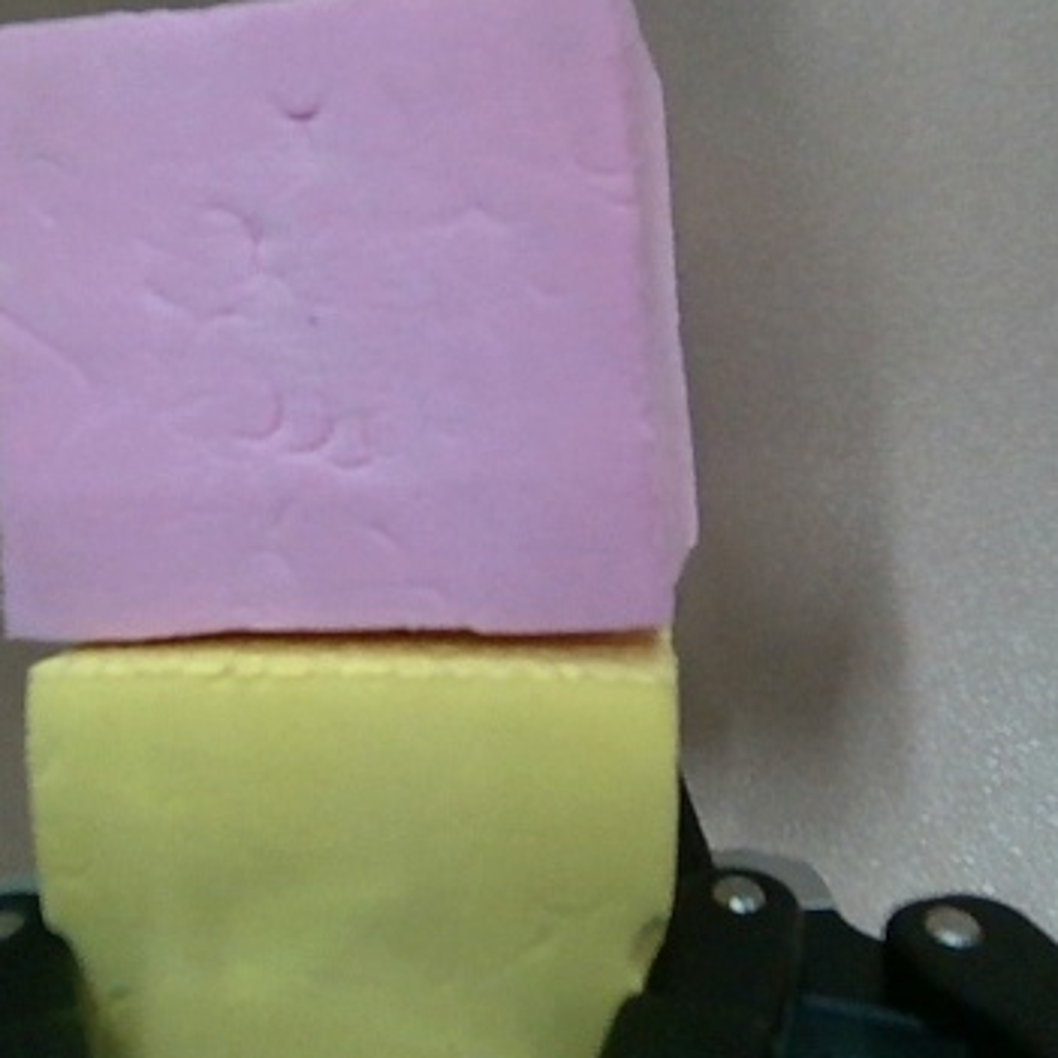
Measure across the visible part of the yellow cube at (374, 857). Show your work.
Real size ≈ 5.5 cm
Endpoints: (37, 857), (676, 857)
Size in pixels = 676 - 37 = 639 px
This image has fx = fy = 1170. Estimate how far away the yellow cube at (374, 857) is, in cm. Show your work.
Depth = focal length × real size / size in pixels = 1170 × 5.5 / 639 = 10.1 cm
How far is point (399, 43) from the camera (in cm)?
10.4
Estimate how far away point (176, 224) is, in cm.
10.7
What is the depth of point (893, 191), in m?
0.152
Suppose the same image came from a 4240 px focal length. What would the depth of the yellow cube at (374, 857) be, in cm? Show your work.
Depth = focal length × real size / size in pixels = 4240 × 5.5 / 639 = 36.5 cm
